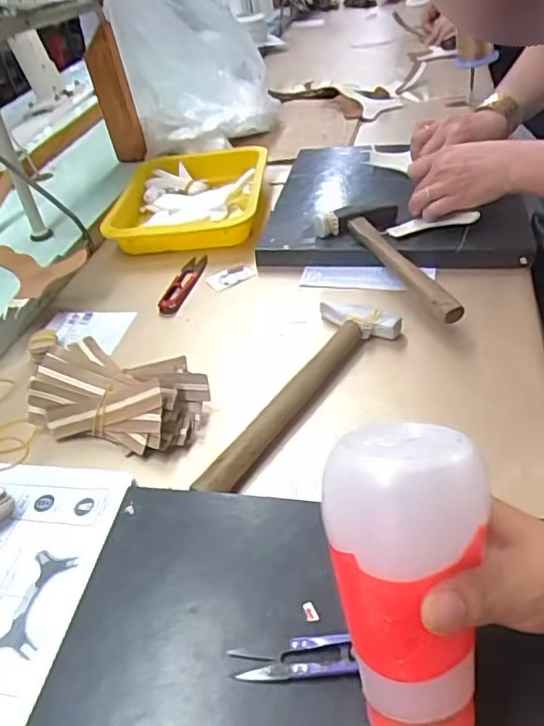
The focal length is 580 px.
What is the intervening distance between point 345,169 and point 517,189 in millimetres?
257

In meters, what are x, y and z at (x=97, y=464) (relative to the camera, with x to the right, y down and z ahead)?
(-0.142, 0.082, 0.475)

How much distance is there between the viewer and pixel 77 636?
13.46 inches

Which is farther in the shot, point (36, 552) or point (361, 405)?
point (361, 405)

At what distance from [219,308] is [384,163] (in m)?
0.326

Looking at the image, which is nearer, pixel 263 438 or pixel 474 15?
pixel 263 438

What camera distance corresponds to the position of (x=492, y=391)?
486 mm

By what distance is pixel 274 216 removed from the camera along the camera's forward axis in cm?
72.3

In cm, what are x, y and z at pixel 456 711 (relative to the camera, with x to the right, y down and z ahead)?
(7.4, 14.0, 23.5)

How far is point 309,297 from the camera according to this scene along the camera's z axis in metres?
0.610

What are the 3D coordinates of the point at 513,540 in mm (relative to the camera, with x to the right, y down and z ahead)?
(107, 79, 259)

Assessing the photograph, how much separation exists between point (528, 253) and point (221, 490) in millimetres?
398

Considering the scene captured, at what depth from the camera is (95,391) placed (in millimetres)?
490

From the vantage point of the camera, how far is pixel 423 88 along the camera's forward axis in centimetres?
107.0

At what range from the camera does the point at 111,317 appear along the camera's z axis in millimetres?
638

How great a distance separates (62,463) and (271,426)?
176 mm

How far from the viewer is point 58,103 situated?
1154 millimetres

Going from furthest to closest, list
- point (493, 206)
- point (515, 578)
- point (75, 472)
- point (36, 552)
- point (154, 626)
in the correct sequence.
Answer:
point (493, 206) → point (75, 472) → point (36, 552) → point (154, 626) → point (515, 578)

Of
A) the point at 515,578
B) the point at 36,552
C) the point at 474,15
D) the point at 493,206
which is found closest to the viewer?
the point at 515,578

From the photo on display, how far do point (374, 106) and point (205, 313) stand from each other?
0.607 m

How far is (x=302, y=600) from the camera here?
343 millimetres

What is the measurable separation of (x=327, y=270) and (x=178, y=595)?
40.3 centimetres

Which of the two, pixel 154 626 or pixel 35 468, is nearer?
pixel 154 626
